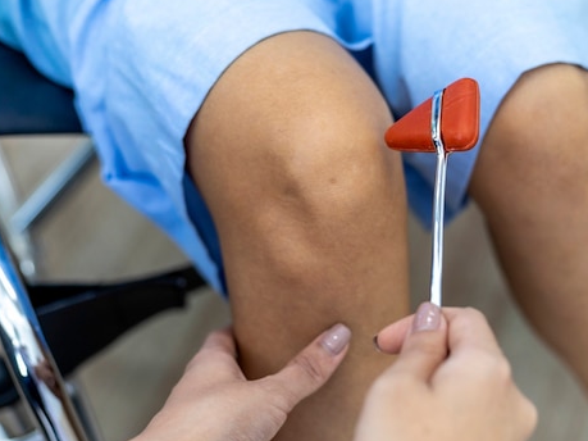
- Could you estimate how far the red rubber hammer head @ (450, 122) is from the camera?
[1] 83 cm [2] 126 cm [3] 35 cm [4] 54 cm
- 1
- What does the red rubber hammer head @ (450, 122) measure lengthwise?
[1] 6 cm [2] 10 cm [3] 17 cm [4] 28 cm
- 1
